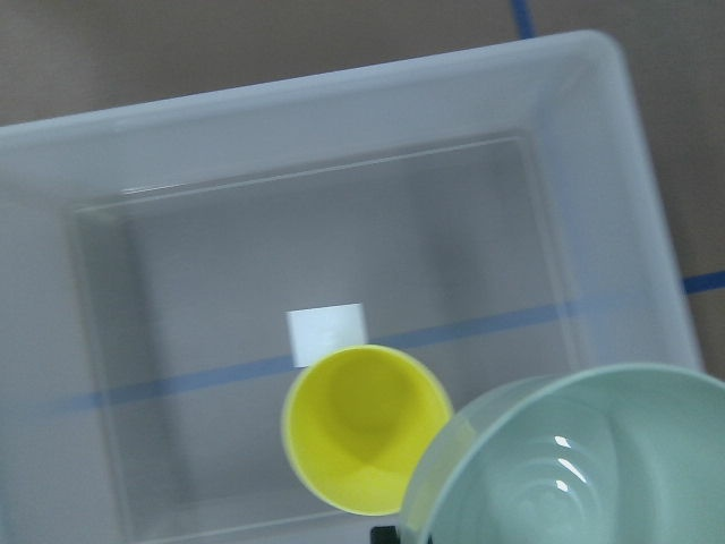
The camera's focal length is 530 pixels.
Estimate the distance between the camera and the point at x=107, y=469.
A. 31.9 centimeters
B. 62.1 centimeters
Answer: A
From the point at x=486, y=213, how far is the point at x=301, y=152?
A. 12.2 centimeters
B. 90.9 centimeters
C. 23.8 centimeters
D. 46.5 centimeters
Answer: A
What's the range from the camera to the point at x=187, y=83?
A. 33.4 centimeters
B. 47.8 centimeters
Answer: A
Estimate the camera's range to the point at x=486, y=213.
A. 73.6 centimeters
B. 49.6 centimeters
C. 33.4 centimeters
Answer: C
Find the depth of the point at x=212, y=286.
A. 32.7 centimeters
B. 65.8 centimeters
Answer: A
